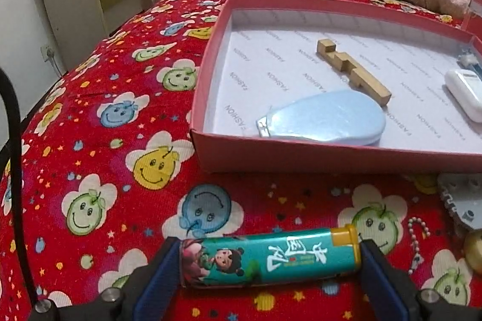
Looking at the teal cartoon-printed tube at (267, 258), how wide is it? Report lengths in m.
0.023 meters
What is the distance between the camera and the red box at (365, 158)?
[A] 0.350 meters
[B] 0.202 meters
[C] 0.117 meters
C
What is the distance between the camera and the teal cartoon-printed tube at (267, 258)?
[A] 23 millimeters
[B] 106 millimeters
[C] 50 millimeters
B
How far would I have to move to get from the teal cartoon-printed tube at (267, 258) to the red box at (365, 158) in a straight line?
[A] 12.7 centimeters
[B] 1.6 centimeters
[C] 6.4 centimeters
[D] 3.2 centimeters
C
